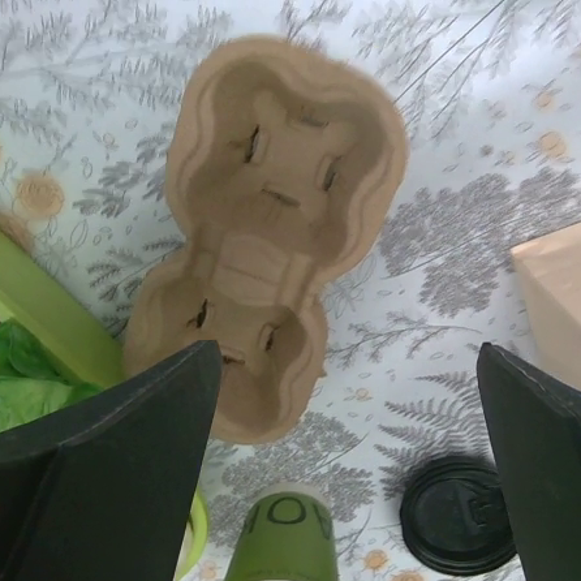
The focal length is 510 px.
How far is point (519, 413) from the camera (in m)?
0.115
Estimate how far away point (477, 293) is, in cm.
33.6
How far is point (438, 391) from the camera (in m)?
0.362
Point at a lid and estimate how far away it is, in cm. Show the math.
Position in the image: (455, 515)
Endpoints: (439, 460), (468, 575)
Size in pixels = √((468 - 439)² + (575 - 460)²) = 119 px
Physical size ≈ 9.2 cm
Depth = focal length × physical size / size in pixels = 510 × 9.2 / 119 = 39.4 cm
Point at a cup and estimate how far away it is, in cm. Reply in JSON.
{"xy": [283, 560], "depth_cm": 31.3}
